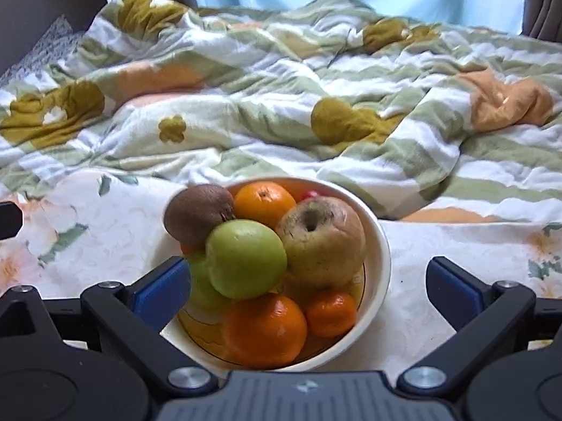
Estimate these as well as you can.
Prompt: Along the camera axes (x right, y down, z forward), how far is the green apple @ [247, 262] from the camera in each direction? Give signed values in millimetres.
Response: -36, 60, 244

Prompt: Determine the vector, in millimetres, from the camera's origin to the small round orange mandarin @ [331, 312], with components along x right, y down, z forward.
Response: 18, 100, 262

